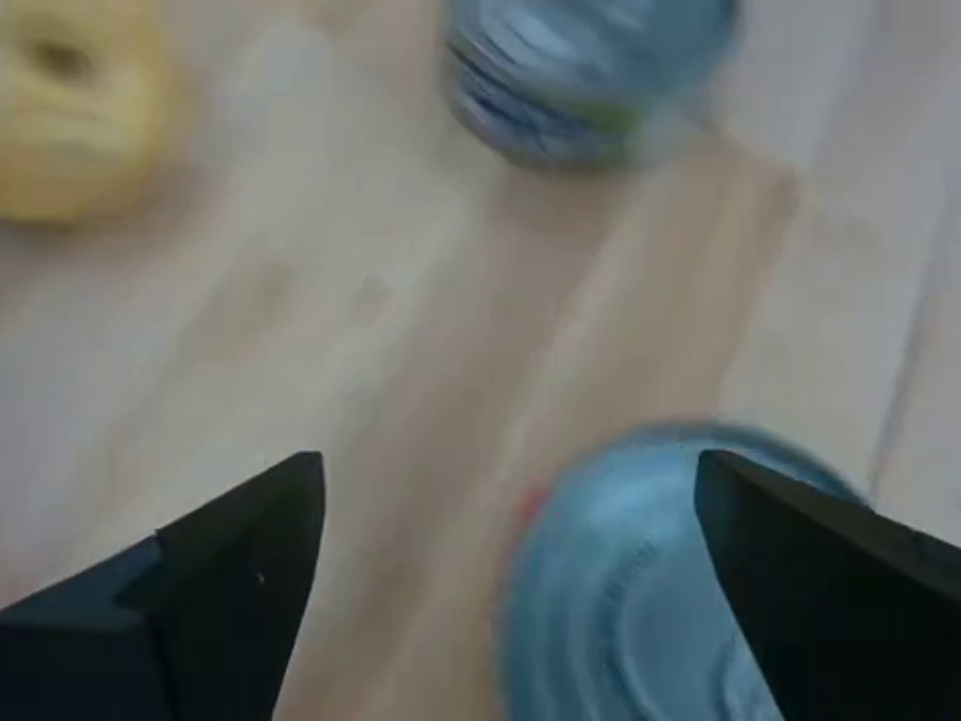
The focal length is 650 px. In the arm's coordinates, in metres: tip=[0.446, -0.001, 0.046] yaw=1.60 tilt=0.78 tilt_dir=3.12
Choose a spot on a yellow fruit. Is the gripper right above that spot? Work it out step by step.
Yellow fruit: pixel (7, 97)
Spot straight below the gripper: (495, 537)
Error right in the image ≈ -0.107 m
Error up in the image ≈ 0.082 m
Image right, in the arm's axes = (cos(yaw), sin(yaw)) = (cos(1.60), sin(1.60)) = (-0.029, 1.000)
Image up, in the arm's axes = (-sin(yaw), cos(yaw)) = (-1.000, -0.029)
Move = error right · image right + error up · image up = -0.107 · (-0.029, 1.000) + 0.082 · (-1.000, -0.029) = (-0.079, -0.109) m
Target = tip + move = (0.446, -0.001) + (-0.079, -0.109) = (0.367, -0.110) m
Distance to move = √((-0.079)² + (-0.109)²) = 0.135 m
Lined up (within 0.02 m)? 0.135 ≥ 0.02, so no
